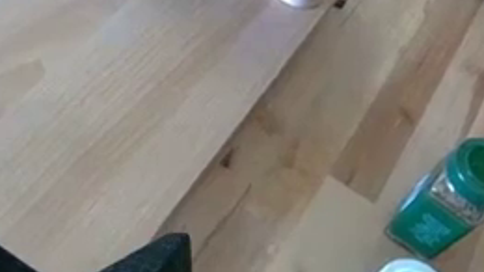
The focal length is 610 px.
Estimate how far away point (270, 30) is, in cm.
47.8
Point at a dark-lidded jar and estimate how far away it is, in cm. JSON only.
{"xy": [470, 183], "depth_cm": 37.8}
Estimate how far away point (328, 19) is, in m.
0.567
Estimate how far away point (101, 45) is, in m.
0.428
